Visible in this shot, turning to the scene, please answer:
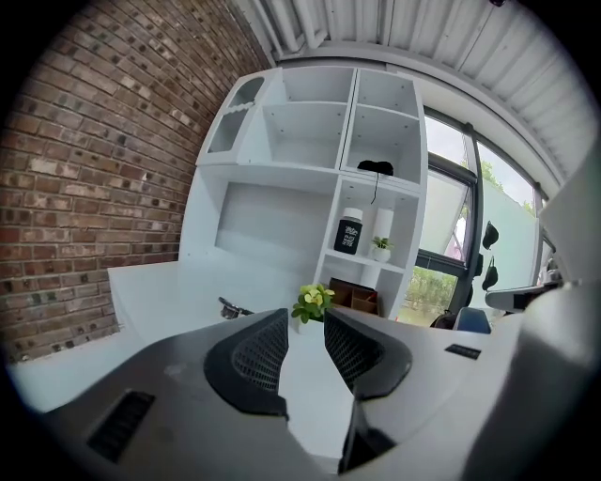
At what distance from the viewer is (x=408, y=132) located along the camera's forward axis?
16.96 inches

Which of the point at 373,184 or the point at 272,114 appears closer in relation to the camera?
the point at 373,184

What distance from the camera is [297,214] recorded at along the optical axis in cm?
75.5

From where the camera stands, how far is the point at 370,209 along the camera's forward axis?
68.3 cm

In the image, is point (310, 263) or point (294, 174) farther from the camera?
point (310, 263)

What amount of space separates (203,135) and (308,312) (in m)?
1.041

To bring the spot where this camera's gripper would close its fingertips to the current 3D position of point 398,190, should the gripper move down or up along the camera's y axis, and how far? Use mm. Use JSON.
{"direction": "up", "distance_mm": 208}

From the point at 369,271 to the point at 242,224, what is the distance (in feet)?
2.523

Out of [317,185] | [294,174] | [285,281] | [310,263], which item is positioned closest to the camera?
[294,174]

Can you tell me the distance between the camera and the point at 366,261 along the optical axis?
0.399 m

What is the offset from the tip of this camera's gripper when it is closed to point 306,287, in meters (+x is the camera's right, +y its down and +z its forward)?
(0.001, 0.083, 0.285)

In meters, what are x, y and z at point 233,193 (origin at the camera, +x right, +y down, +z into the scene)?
(-0.451, -0.299, 0.835)

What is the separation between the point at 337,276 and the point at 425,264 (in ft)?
2.381

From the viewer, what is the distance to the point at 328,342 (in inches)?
3.99

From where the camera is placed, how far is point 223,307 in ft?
1.271

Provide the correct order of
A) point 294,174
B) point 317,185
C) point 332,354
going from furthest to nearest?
point 317,185, point 294,174, point 332,354

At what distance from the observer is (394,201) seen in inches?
17.88

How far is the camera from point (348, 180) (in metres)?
0.415

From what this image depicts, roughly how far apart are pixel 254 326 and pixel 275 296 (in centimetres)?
52.0

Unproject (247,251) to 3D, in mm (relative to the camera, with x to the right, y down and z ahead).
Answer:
(-339, 66, 823)

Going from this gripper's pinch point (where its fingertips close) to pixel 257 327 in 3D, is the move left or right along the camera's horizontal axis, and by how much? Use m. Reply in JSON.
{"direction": "left", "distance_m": 0.035}

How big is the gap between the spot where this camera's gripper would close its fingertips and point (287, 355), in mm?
275

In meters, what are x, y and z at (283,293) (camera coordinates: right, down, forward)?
(-0.090, 0.235, 0.600)

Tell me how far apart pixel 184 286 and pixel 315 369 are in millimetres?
506

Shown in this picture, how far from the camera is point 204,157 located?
54.4 centimetres

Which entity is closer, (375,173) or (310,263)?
(375,173)

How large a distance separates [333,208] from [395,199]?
23.6cm
